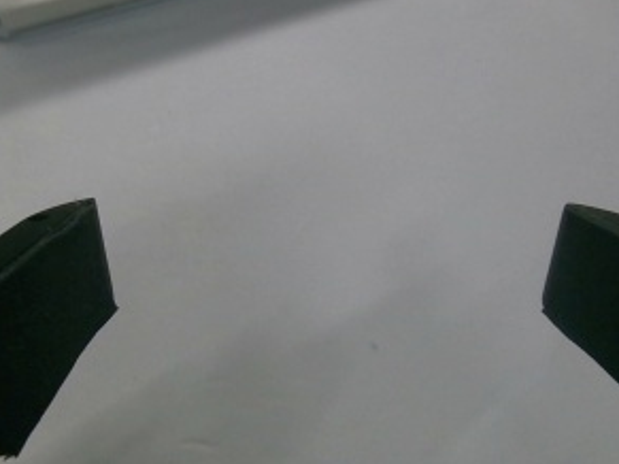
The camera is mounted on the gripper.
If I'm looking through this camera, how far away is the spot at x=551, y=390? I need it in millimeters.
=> around 137 mm
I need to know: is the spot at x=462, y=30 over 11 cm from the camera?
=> yes
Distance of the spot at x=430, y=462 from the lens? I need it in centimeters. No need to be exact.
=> around 12 cm
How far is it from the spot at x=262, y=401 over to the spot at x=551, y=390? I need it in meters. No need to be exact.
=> around 0.08 m
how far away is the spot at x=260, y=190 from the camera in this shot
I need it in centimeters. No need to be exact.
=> around 17 cm
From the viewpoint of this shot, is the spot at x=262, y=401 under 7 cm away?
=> no
